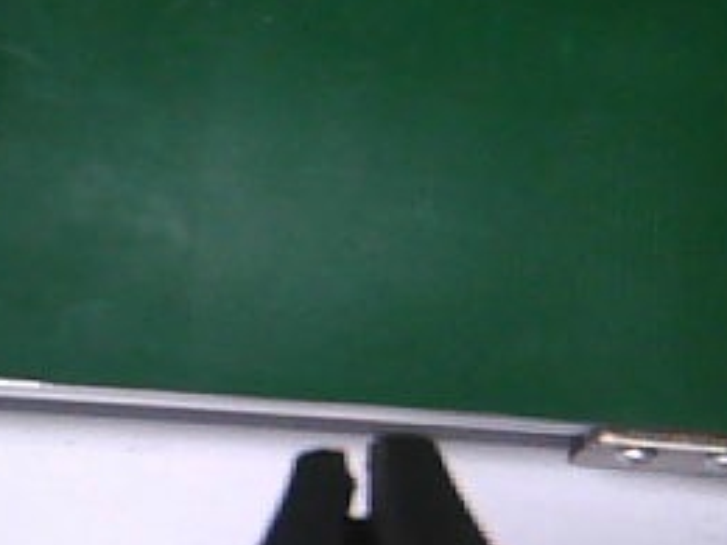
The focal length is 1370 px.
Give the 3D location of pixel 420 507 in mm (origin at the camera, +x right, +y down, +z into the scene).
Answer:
(4, 17, 100)

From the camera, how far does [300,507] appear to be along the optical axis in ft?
0.33

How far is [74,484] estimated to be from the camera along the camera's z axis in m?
0.32

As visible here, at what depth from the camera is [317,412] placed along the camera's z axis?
9.85 inches

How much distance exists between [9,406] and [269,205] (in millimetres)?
101

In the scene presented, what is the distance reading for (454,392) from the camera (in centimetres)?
24.7

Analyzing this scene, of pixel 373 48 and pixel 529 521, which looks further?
pixel 529 521

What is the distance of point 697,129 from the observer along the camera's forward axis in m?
0.25

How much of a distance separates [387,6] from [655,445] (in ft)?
0.31

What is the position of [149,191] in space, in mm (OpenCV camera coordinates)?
(-40, -15, 257)

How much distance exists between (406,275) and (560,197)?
32 millimetres

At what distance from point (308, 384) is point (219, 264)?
0.091 ft

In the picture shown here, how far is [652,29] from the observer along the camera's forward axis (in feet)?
0.84

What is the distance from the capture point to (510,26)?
258mm

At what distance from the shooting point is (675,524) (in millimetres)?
309

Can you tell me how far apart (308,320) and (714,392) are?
0.238ft

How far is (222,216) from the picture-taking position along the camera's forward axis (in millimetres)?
255

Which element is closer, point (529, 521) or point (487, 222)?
point (487, 222)

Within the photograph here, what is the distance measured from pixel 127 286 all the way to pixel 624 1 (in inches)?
4.22

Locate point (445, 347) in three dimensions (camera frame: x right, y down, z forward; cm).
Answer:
(1.5, 1.3, 24.8)
